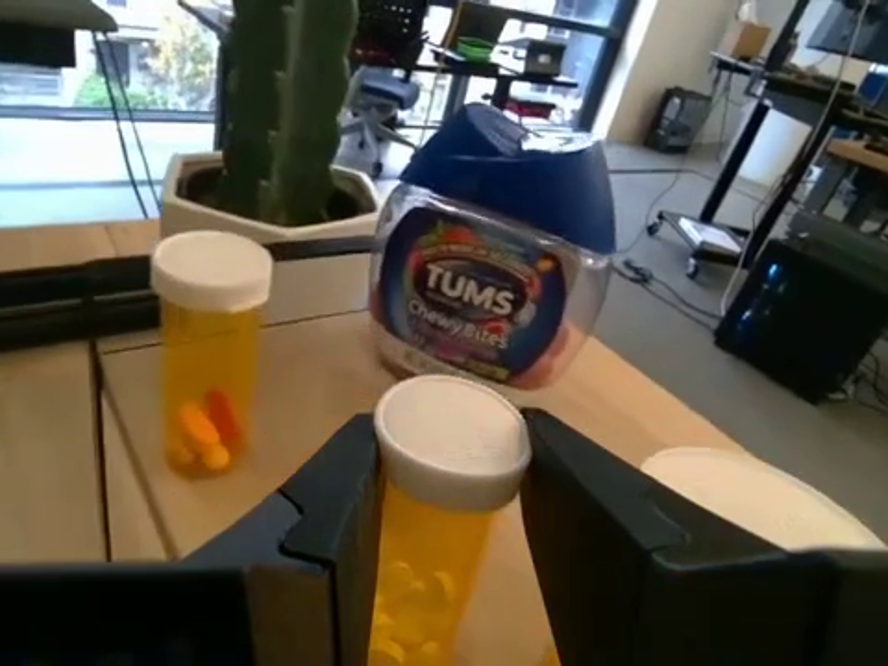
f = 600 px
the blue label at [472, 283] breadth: 6.1 centimetres.
